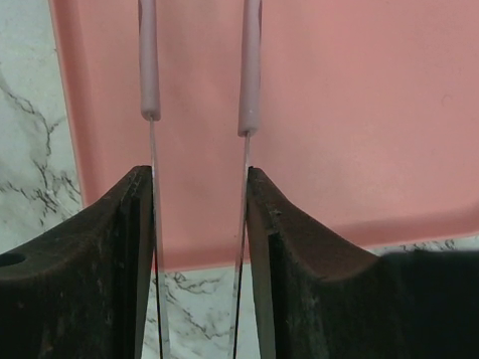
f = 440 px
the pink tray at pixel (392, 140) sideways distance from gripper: Right: 9cm
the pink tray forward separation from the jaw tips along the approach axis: 5cm
